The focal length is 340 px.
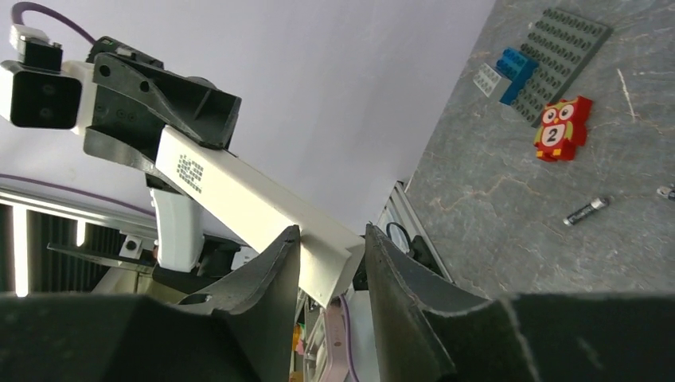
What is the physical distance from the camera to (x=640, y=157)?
1.027ft

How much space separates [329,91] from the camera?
28.96 inches

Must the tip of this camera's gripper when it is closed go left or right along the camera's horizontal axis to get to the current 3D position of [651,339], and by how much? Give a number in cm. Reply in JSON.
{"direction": "right", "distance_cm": 3.0}

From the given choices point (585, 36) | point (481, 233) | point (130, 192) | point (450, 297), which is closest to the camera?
point (450, 297)

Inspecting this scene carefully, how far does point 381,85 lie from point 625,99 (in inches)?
18.20

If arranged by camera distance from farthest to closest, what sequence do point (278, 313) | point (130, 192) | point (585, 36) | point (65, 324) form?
point (130, 192) > point (585, 36) > point (278, 313) > point (65, 324)

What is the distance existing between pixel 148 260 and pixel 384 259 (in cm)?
86.8

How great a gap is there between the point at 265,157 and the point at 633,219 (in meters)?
0.66

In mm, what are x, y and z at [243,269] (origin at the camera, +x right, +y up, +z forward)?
(-25, -21, 94)

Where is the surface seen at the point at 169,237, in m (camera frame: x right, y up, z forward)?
(-0.231, -0.064, 0.477)

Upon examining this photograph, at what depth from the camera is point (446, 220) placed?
598mm

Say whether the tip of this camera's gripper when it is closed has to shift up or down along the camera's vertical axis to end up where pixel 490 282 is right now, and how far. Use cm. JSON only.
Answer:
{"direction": "down", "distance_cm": 10.3}

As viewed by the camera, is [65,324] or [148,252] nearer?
[65,324]

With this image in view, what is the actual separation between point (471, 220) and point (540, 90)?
0.20m

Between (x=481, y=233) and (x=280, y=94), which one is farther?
(x=280, y=94)

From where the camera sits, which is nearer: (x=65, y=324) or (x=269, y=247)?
(x=65, y=324)

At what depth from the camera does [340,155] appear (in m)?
0.81

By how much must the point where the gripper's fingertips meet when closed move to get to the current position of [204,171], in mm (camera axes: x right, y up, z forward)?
(-72, 29, 43)

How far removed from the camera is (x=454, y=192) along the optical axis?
596mm

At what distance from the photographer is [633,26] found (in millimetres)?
356

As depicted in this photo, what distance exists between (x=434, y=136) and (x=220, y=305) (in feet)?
2.35

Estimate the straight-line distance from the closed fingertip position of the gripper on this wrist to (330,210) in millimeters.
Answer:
728

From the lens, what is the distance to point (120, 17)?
640mm

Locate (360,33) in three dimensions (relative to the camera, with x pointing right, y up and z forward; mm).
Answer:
(51, 317, 689)

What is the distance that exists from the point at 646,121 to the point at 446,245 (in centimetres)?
32.1

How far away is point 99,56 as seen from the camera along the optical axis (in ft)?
0.79

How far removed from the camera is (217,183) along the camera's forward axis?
0.18 meters
